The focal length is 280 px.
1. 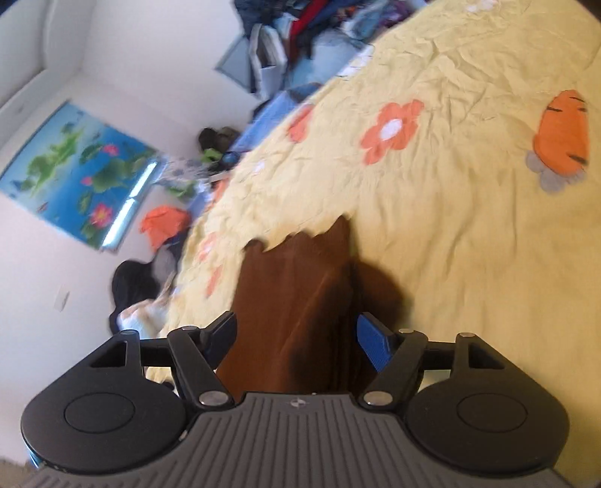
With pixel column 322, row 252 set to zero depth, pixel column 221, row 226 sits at 43 cm.
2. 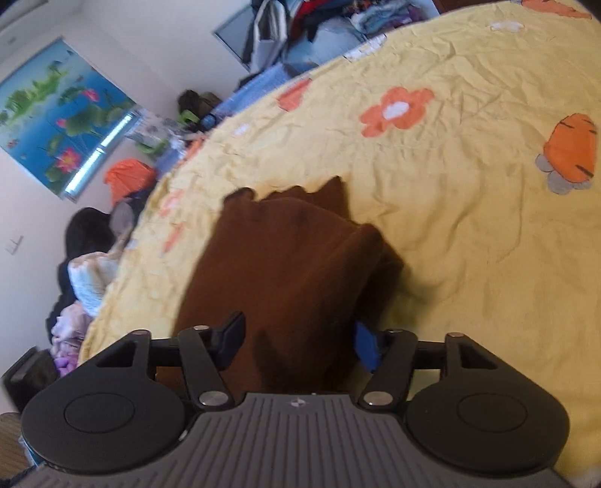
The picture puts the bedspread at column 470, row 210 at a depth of 16 cm.
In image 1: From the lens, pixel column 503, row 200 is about 15 cm away.
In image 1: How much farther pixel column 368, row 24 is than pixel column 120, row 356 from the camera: 129 cm.
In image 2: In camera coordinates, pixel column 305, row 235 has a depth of 18 cm.
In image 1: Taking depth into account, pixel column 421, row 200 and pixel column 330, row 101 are 38 cm apart.
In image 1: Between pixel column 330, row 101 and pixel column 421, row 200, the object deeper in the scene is pixel column 330, row 101.
